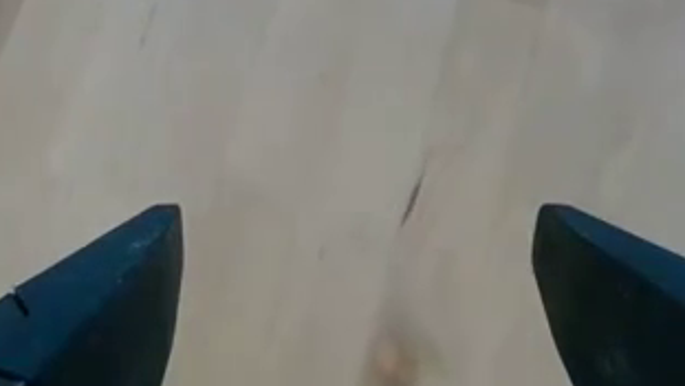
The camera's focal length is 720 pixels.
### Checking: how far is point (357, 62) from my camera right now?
Roughly 38.6 cm

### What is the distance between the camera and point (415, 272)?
Roughly 36.7 cm

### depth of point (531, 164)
Roughly 38.0 cm

